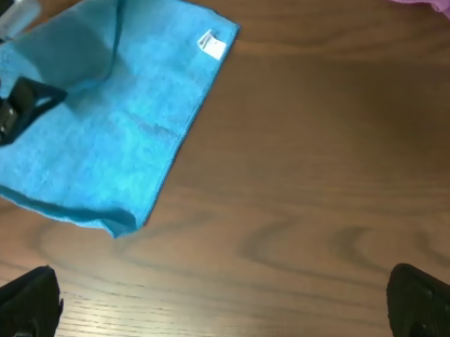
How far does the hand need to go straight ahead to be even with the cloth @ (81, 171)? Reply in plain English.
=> Something like 277 millimeters.
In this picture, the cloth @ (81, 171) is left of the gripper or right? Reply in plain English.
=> It's left for the cloth @ (81, 171).
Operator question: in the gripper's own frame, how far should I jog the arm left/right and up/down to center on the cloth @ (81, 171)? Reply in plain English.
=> Move 154 millimeters left and 97 millimeters down.
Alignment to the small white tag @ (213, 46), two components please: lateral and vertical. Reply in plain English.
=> About 8 millimeters left and 27 millimeters up.
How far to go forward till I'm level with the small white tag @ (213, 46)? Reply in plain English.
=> About 342 millimeters along the axis.
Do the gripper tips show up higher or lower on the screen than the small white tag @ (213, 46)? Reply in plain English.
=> The gripper tips are lower in the picture.
